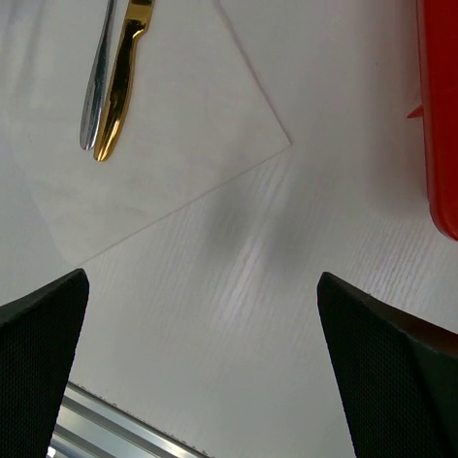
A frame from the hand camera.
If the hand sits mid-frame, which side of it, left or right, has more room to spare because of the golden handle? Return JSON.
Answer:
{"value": "right"}
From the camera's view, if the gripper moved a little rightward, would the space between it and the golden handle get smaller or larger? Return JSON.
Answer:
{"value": "larger"}
